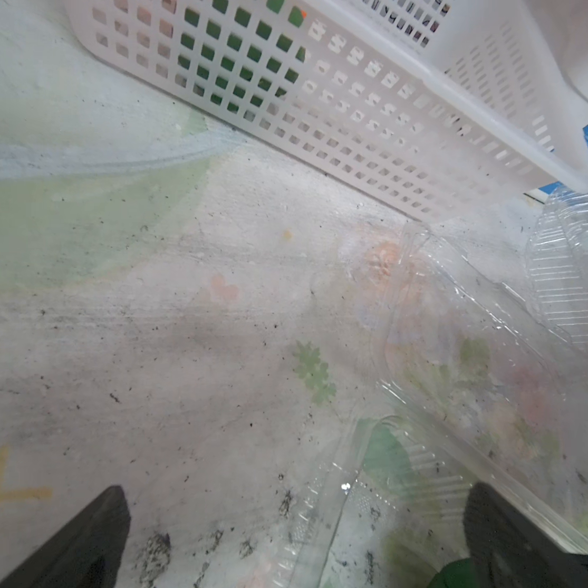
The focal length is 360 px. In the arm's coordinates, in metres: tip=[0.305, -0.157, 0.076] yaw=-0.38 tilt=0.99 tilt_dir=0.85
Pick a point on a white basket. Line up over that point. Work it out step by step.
White basket: at (321, 75)
Going straight down, the gripper lands at: (226, 498)
Error right in the image ≈ 0.013 m
Error up in the image ≈ 0.182 m
Image right, in the arm's axes = (cos(yaw), sin(yaw)) = (cos(-0.38), sin(-0.38)) = (0.929, -0.371)
Image up, in the arm's axes = (-sin(yaw), cos(yaw)) = (0.371, 0.929)
Move = error right × image right + error up × image up = 0.013 × (0.929, -0.371) + 0.182 × (0.371, 0.929) = (0.080, 0.164) m
Target = tip + move = (0.305, -0.157) + (0.080, 0.164) = (0.385, 0.007) m
Length of the move = √(0.080² + 0.164²) = 0.182 m
Lined up to begin with (within 0.02 m)? 0.182 ≥ 0.02, so no
